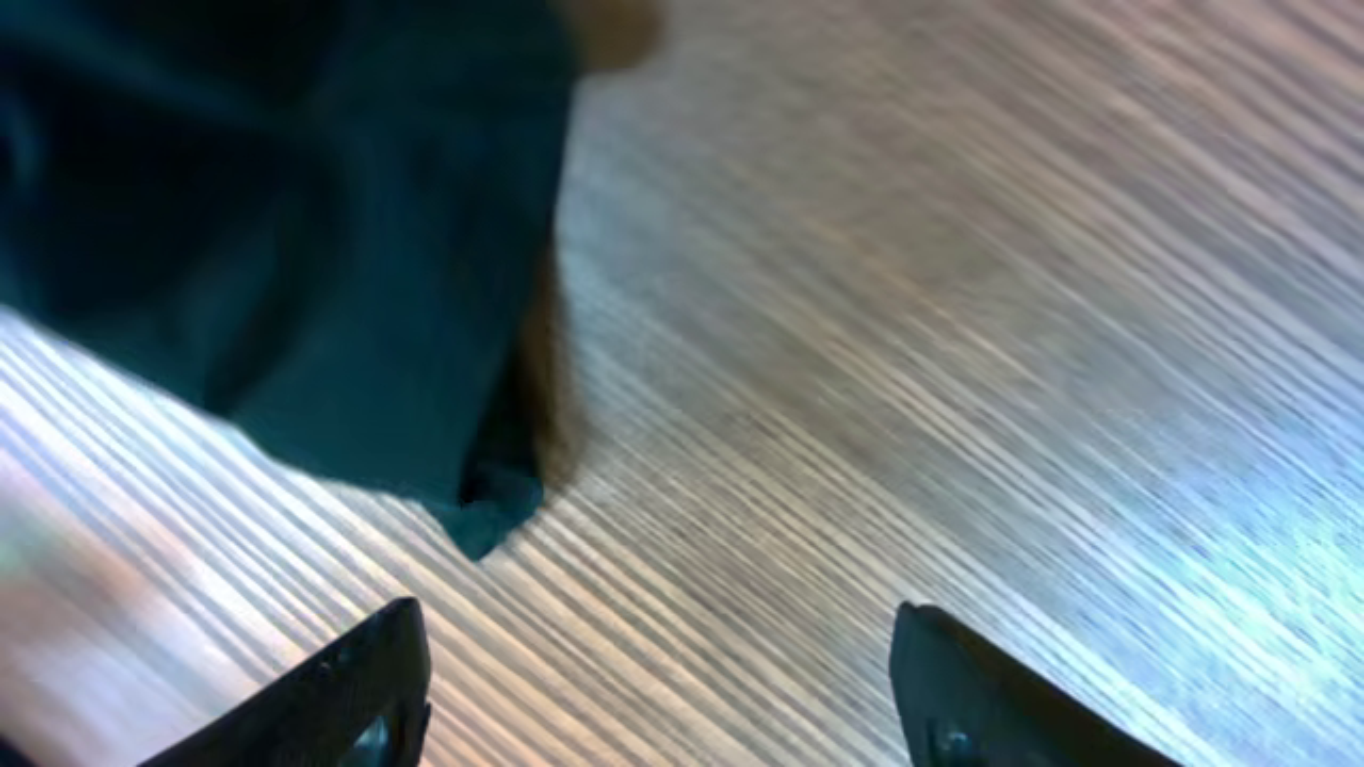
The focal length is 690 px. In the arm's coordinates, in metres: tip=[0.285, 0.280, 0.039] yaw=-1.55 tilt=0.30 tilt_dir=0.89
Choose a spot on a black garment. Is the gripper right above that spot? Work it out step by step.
Black garment: pixel (282, 158)
Going straight down, the gripper lands at: (732, 494)
Gap right in the image ≈ -0.101 m
Gap up in the image ≈ 0.068 m
Image right, in the arm's axes = (cos(yaw), sin(yaw)) = (cos(-1.55), sin(-1.55)) = (0.021, -1.000)
Image up, in the arm's axes = (-sin(yaw), cos(yaw)) = (1.000, 0.021)
Move = gap right × image right + gap up × image up = -0.101 × (0.021, -1.000) + 0.068 × (1.000, 0.021) = (0.066, 0.102) m
Goal = tip + move = (0.285, 0.280) + (0.066, 0.102) = (0.351, 0.382) m
Distance to move = √(0.066² + 0.102²) = 0.121 m
Lined up (within 0.02 m)? 0.121 ≥ 0.02, so no
